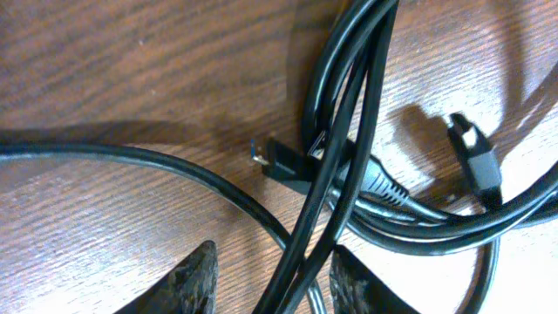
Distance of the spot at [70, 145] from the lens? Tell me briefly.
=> Around 0.093 meters.
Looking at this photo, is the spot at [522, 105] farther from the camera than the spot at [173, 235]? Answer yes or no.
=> yes
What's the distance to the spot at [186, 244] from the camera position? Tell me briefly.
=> I'd estimate 0.111 meters.
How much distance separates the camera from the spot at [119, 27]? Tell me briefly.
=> The depth is 0.091 meters.
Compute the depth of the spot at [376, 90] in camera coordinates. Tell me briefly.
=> Close to 0.095 meters.
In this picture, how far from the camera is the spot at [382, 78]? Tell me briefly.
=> That's 0.097 meters.
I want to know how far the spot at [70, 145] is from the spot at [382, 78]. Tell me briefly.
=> That's roughly 0.107 meters.
